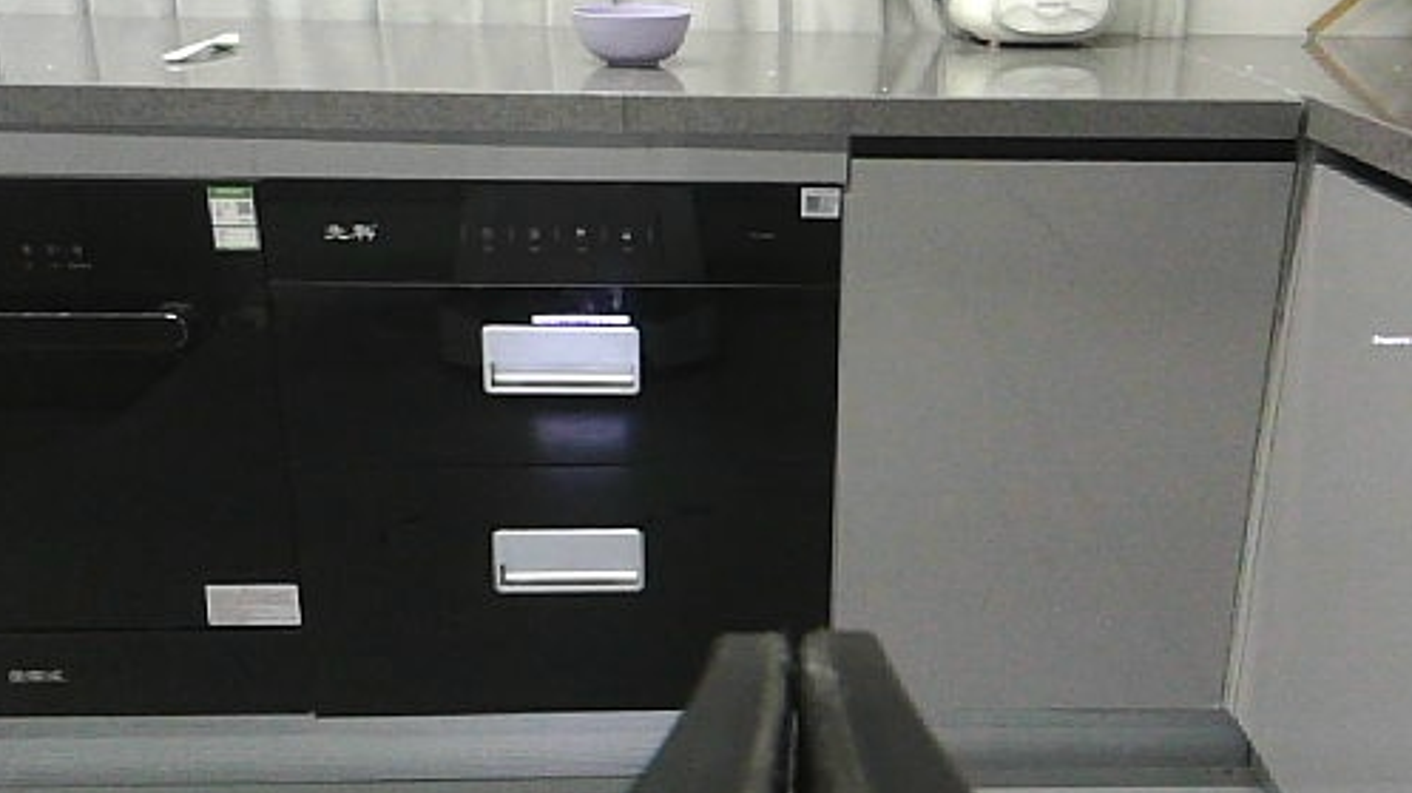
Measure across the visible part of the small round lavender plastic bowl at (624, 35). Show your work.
Actual size ≈ 11.4 cm
Edges: (578, 35), (683, 35)
Size in the image = 683 − 578 = 105 px
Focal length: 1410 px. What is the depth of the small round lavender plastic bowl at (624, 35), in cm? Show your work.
Depth = focal length × actual size ÷ size in the image = 1410 × 11.4 ÷ 105 = 153.1 cm
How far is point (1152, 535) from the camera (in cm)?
158.3
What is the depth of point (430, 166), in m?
1.400
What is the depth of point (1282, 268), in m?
1.477
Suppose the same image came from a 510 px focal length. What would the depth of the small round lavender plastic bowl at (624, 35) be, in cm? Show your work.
Depth = focal length × actual size ÷ size in the image = 510 × 11.4 ÷ 105 = 55.4 cm
